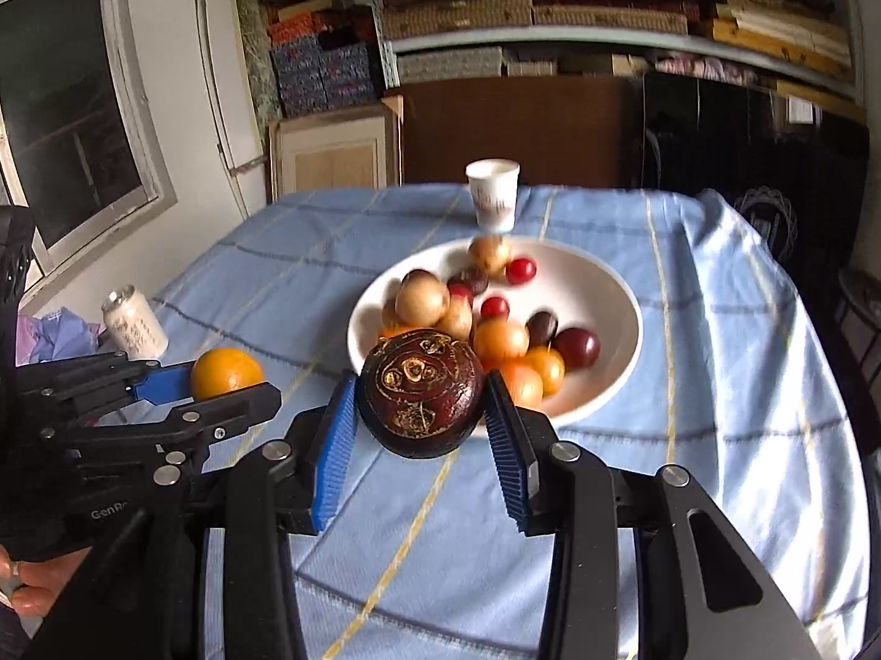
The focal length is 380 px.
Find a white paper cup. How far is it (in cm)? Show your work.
Position in the image: (494, 179)
Endpoints: (472, 195), (516, 195)
Size in pixels = 516 − 472 = 44 px
Real size ≈ 5.9 cm
Distance from the camera = focal length × real size / size in pixels = 380 × 5.9 / 44 = 51.0 cm
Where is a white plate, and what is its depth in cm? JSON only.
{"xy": [579, 288], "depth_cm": 36.1}
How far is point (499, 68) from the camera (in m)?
1.168
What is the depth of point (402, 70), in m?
1.285
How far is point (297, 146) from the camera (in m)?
1.490
